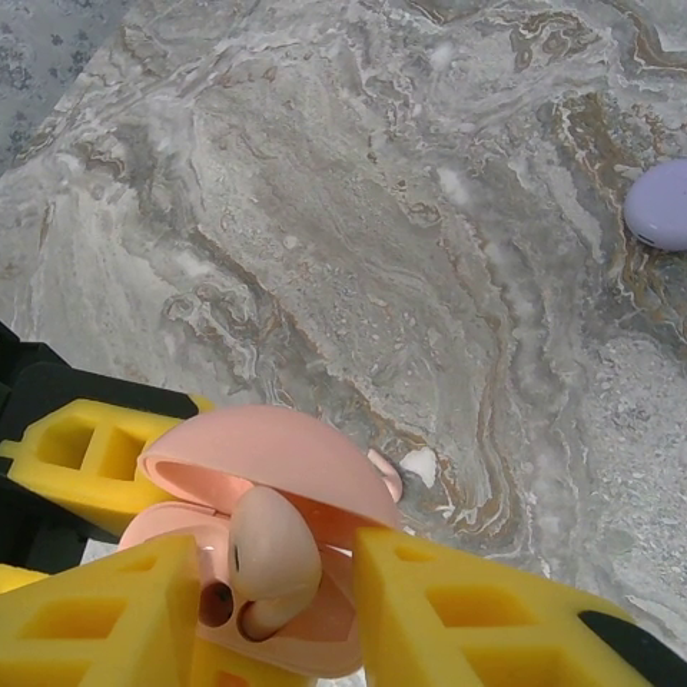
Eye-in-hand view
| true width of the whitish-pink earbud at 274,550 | 1.3 centimeters |
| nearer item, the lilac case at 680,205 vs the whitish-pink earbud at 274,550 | the whitish-pink earbud |
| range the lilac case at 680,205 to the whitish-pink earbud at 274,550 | 30.4 centimeters |
